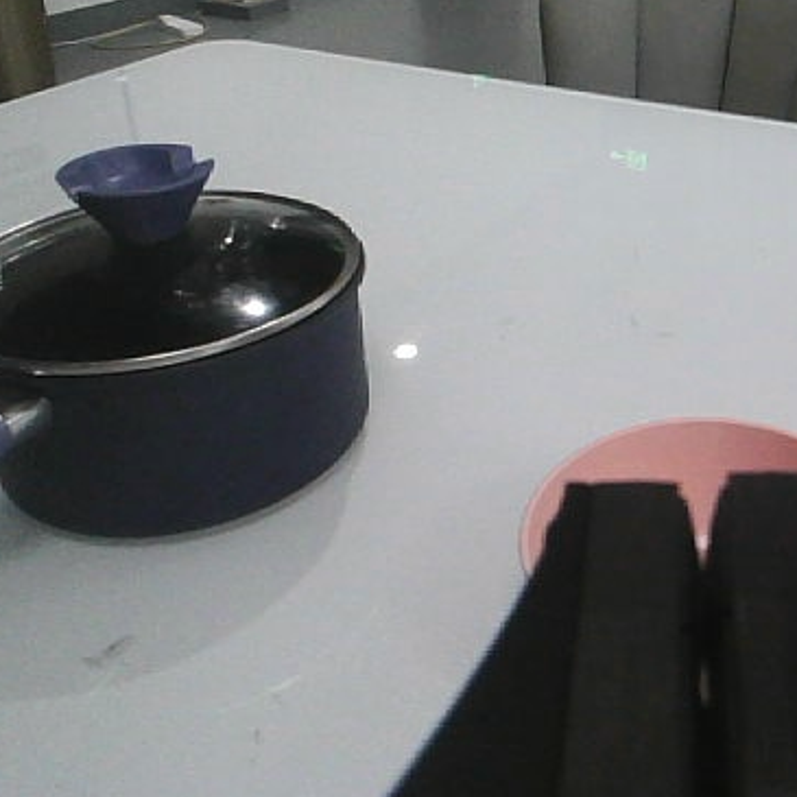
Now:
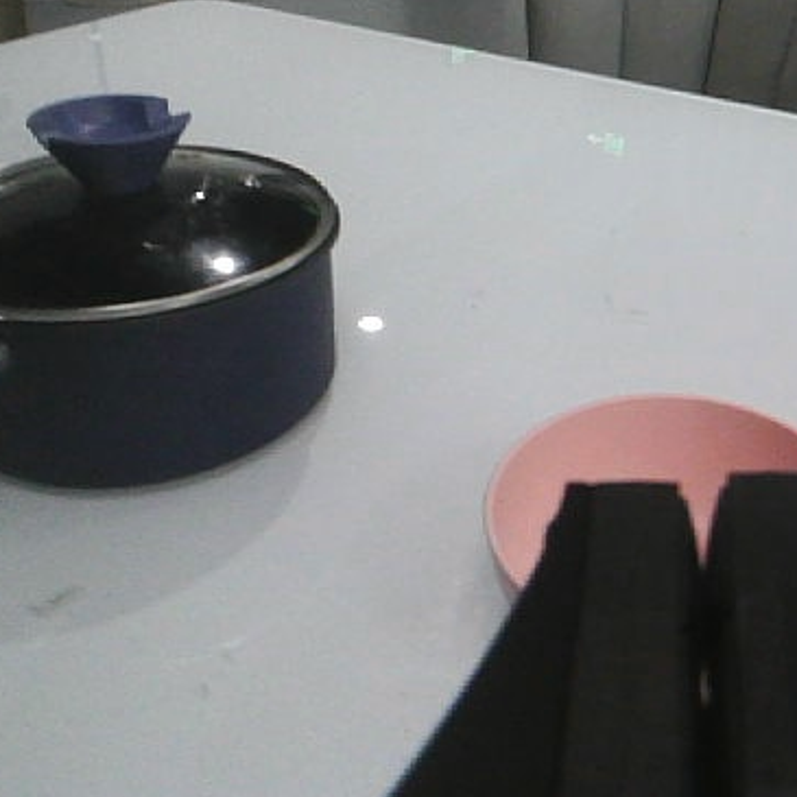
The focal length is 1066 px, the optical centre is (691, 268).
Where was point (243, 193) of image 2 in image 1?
[269, 236]
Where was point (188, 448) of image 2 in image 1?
[228, 492]
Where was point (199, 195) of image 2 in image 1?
[227, 240]
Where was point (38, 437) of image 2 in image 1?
[81, 488]
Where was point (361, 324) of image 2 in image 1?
[394, 356]
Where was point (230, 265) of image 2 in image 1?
[259, 308]
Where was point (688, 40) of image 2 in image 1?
[703, 56]
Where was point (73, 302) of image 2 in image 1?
[110, 353]
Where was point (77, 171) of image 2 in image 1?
[107, 223]
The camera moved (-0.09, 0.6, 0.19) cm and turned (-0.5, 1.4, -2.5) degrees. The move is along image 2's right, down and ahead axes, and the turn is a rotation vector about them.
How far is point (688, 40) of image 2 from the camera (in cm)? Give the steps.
Same point in image 1: (703, 56)
Lens distortion: small
Without the rotation = (703, 56) rotated by (0.5, -1.4, 2.5) degrees = (686, 46)
Disparity in y = 46 - 40 = 6 px, too small to triangulate
Depth ≈ 137.8 cm
